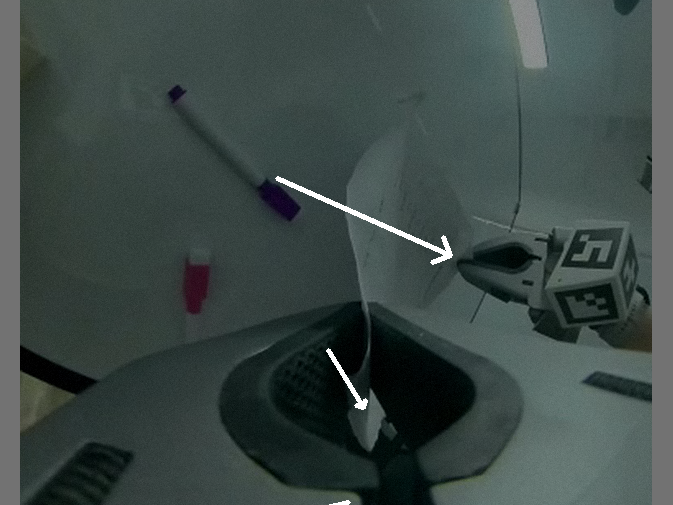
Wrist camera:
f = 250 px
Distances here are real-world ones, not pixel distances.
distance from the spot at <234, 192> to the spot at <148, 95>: 74 millimeters.
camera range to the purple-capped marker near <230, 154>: 137 millimeters.
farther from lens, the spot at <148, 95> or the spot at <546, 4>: The spot at <546, 4>.
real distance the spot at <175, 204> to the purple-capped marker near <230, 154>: 44 millimeters.
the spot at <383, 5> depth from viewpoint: 152 millimeters.
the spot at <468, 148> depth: 372 millimeters.
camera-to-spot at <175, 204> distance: 129 millimeters.
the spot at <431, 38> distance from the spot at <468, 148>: 217 millimeters.
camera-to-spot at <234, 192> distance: 149 millimeters.
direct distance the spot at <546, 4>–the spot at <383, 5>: 2321 millimeters.
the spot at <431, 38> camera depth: 209 millimeters.
